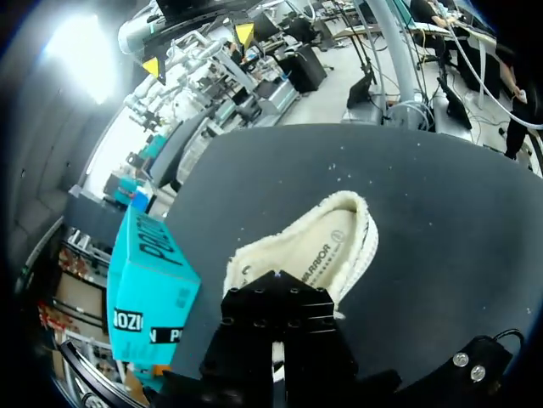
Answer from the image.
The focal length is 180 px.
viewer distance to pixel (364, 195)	21.0 cm
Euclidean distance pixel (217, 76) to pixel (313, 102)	242.3 cm
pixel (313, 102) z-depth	168.2 cm
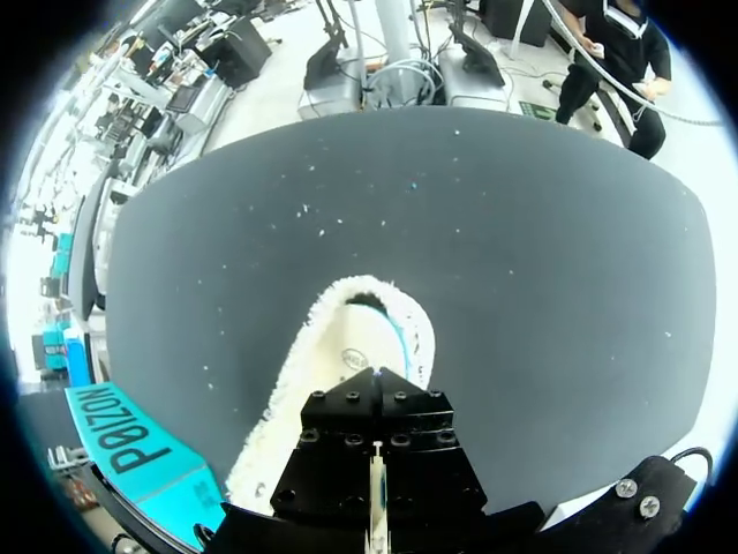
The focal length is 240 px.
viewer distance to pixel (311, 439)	6.9 cm
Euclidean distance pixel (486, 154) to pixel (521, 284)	10.4 cm
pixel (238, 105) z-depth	121.1 cm
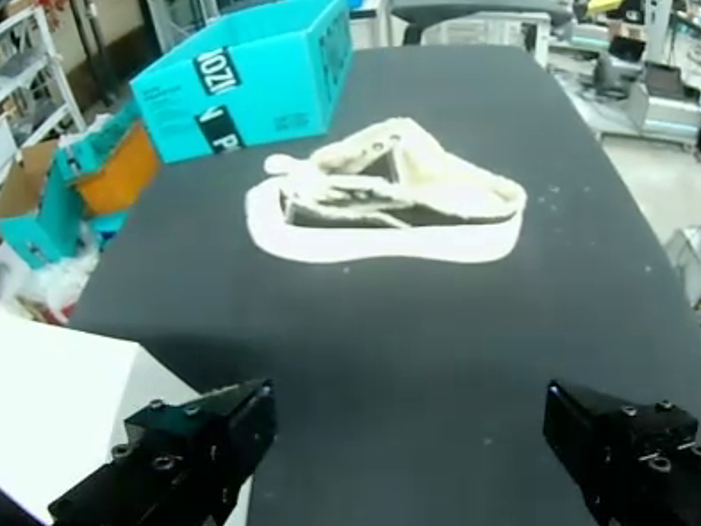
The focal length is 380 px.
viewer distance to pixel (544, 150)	42.0 cm
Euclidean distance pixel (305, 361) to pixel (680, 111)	221.6 cm
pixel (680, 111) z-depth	130.6 cm
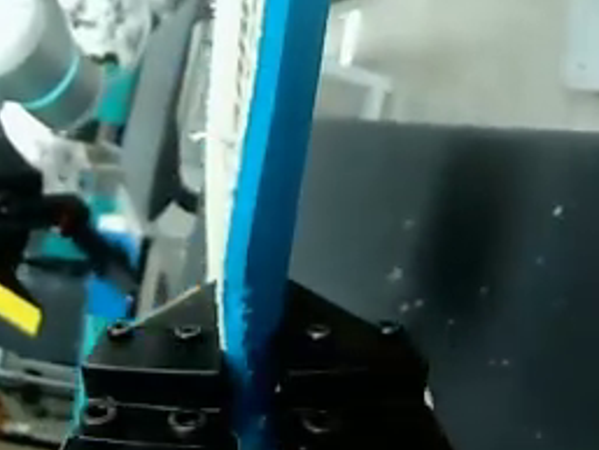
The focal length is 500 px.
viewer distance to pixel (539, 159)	25.3 cm
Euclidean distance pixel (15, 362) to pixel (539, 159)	431.3 cm
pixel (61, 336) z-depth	181.1 cm
